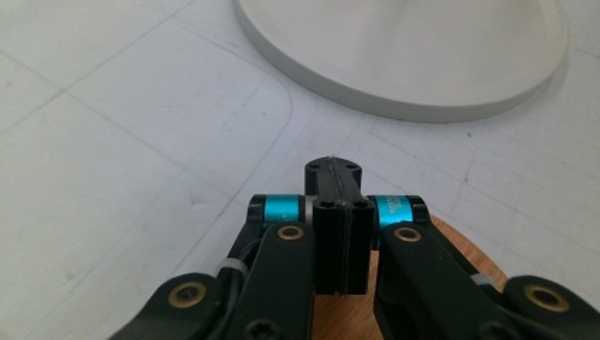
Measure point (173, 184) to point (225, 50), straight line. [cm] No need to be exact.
Straight line: 8 centimetres.

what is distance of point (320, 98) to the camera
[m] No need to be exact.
Roughly 0.15 metres.

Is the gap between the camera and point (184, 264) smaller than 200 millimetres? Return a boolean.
true

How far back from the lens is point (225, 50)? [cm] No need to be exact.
Depth: 17 centimetres.

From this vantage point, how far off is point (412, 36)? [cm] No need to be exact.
Its depth is about 17 centimetres.

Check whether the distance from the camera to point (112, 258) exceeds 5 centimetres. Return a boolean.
true

